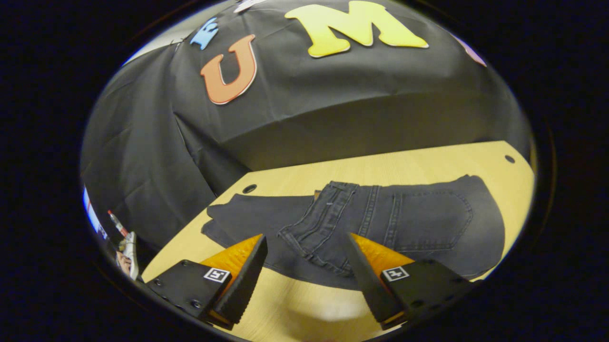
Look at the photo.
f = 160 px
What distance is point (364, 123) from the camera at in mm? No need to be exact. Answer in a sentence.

It's about 352 millimeters away.

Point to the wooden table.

(428, 161)

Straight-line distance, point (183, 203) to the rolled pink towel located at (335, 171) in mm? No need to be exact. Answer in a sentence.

I don't see the rolled pink towel anywhere in the frame.

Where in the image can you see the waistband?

(319, 228)

